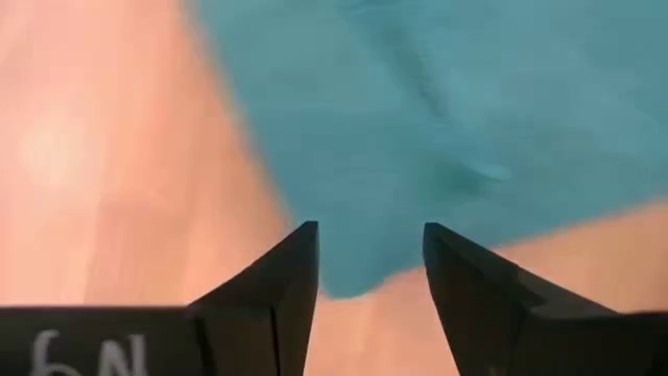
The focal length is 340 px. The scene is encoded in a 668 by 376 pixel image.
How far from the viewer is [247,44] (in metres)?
0.150

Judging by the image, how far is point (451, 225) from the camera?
0.154 m

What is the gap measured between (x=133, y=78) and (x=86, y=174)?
0.164 ft

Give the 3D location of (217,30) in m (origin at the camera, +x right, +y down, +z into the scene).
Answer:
(-0.052, -0.071, 0.150)

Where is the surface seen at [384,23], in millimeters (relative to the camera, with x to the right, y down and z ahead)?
(22, -73, 148)

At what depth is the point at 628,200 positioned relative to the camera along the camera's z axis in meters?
0.151

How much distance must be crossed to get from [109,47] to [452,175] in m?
0.166

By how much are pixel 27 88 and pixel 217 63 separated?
0.294 feet

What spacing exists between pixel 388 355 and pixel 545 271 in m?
0.082

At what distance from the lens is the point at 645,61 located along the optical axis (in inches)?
5.75

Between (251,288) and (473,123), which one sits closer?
(251,288)

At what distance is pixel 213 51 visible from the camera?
0.151 meters

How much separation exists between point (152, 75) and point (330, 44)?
0.267 feet

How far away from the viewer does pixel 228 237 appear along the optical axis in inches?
6.18

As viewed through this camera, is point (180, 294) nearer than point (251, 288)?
No

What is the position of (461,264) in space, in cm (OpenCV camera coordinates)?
(3.0, 1.8, 8.0)

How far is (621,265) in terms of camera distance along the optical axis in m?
0.153

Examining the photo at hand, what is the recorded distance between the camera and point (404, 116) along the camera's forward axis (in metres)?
0.151

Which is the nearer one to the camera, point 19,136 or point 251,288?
point 251,288

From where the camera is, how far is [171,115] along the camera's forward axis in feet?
0.503

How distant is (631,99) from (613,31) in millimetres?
31
